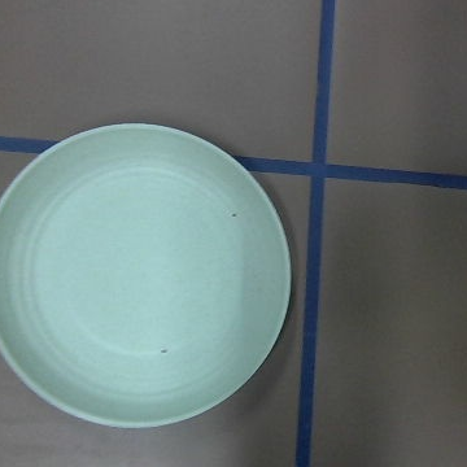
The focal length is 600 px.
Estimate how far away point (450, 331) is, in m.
0.43
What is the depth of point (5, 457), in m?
0.41
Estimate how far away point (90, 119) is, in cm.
42.0
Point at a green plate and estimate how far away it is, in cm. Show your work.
Location: (136, 266)
Edges: (110, 126), (160, 423)
Apparent span = √((160 - 110)² + (423 - 126)²) = 301 px
True span ≈ 19.9 cm
Distance = focal length · true span / apparent span = 600 · 19.9 / 301 = 39.7 cm
